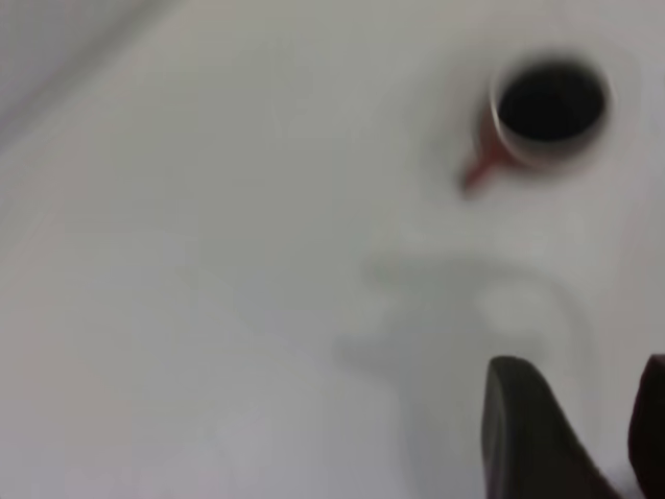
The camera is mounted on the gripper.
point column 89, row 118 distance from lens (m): 0.609
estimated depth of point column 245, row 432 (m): 0.567
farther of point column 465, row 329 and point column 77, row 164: point column 77, row 164
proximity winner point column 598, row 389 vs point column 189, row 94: point column 598, row 389
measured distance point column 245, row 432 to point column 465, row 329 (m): 0.213
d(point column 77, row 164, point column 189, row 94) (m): 0.128
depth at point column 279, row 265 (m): 0.564
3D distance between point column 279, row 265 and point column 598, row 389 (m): 0.280
